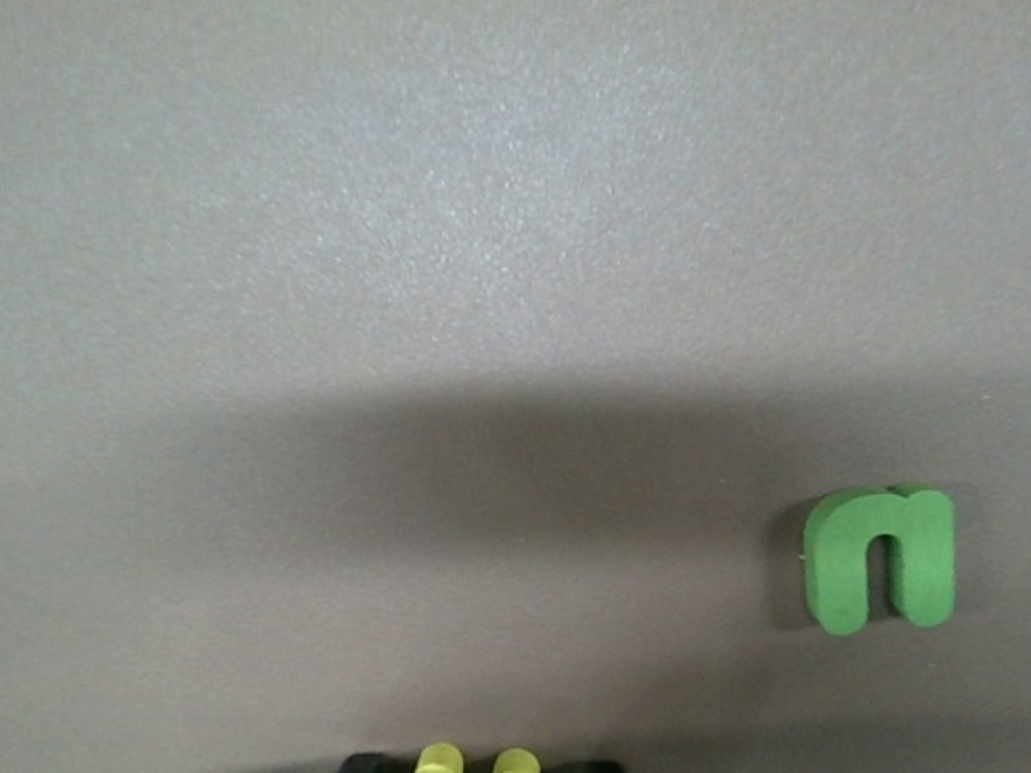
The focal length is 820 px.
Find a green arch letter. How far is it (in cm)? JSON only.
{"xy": [910, 516], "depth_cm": 13.6}
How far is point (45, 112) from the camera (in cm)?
13.4
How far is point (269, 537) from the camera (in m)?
0.15
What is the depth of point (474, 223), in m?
0.14
